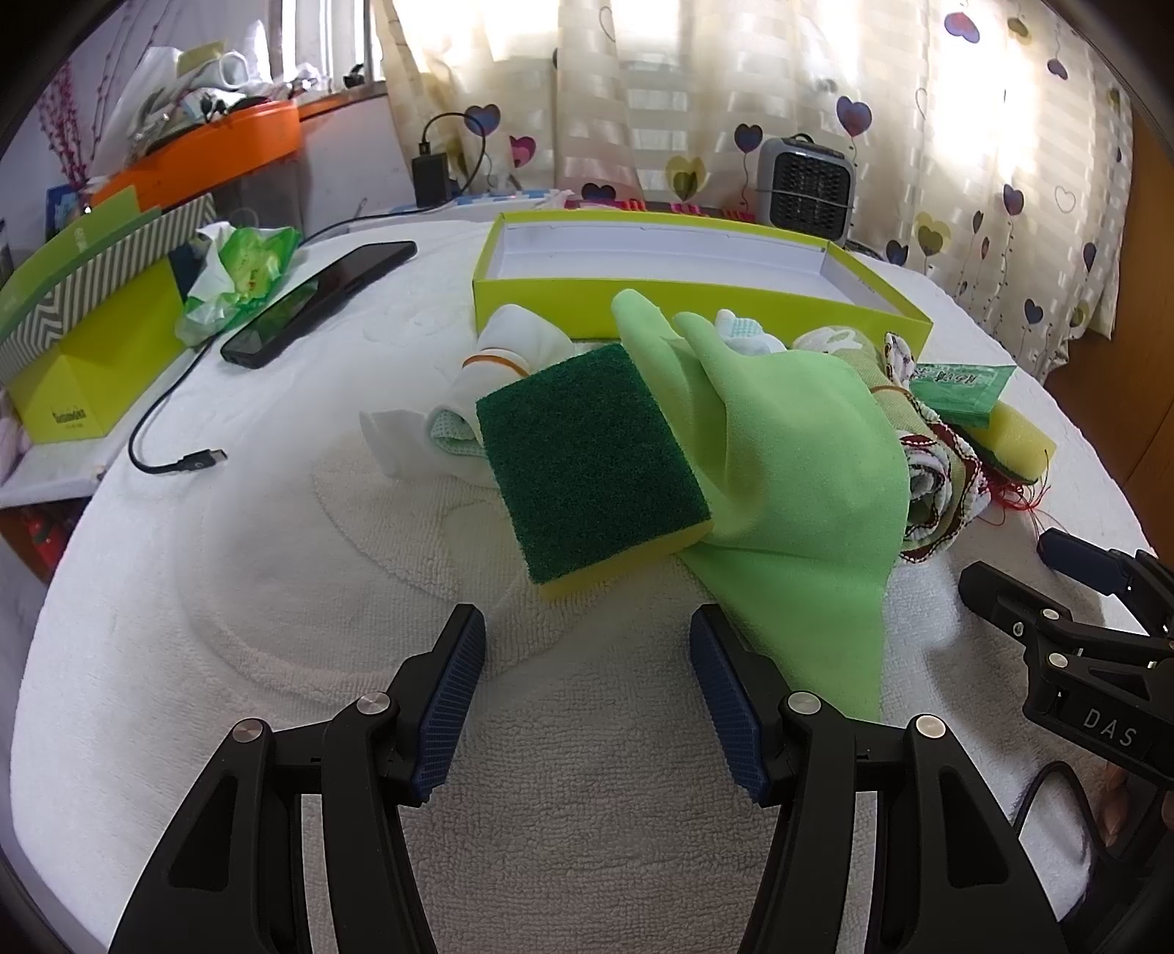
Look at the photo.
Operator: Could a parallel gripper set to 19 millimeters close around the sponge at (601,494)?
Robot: no
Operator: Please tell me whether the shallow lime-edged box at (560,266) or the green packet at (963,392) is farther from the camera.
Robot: shallow lime-edged box
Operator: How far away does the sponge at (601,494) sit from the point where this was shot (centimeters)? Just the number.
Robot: 10.6
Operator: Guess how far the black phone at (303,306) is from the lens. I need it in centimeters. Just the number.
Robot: 24.5
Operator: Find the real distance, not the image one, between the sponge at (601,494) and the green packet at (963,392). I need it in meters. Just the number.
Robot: 0.191
